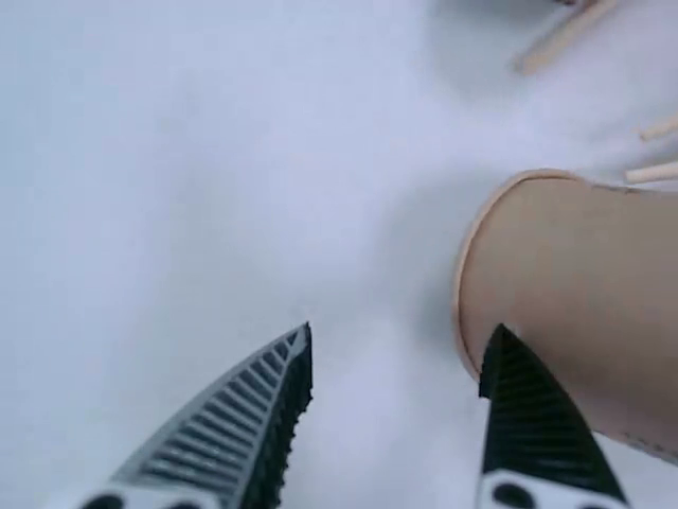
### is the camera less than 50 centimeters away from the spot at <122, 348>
Yes

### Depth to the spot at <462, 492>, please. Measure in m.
0.185 meters

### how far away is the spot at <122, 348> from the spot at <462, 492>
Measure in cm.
16.4 centimeters

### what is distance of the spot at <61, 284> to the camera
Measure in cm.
24.2 centimeters

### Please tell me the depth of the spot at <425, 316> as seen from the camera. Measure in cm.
18.4 centimeters

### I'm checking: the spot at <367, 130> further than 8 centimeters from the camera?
Yes

